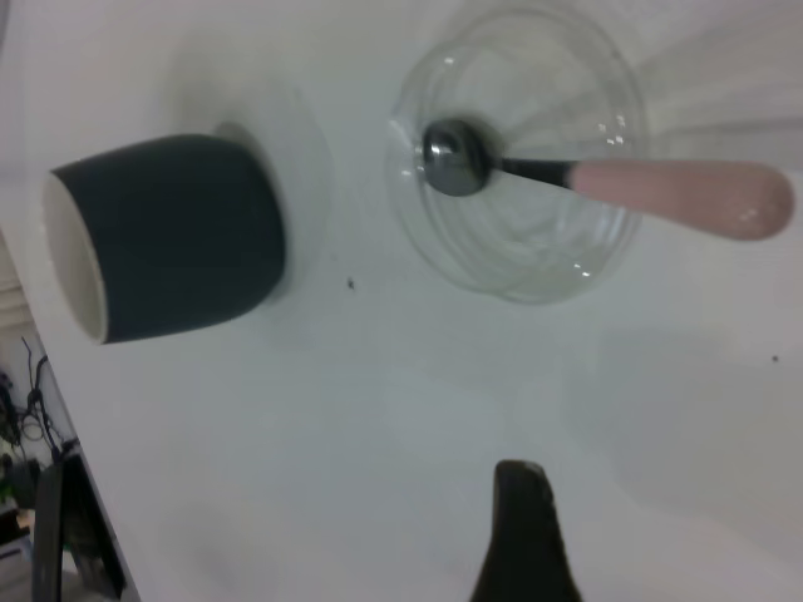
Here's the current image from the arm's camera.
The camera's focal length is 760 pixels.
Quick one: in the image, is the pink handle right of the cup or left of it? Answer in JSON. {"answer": "right"}
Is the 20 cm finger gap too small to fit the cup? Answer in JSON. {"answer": false}
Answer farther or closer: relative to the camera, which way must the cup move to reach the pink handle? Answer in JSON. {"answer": "closer"}
